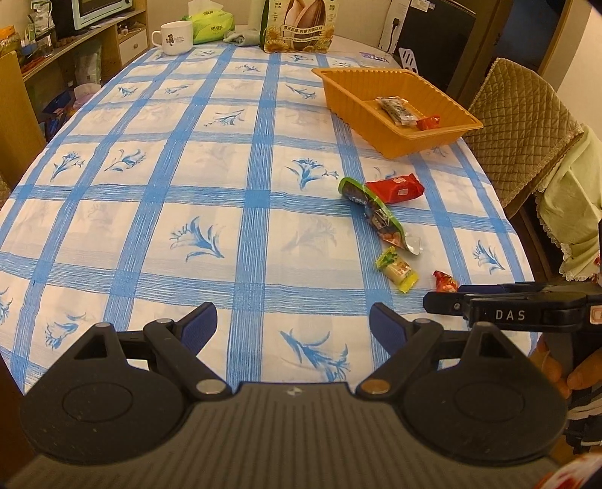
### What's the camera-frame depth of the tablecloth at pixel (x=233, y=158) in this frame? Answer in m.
0.344m

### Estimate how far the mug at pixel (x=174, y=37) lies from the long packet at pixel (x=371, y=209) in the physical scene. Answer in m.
0.641m

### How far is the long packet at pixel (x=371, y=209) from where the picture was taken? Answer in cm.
29.3cm

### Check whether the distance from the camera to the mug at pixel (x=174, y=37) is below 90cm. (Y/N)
Y

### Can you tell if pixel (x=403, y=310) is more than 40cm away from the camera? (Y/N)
N

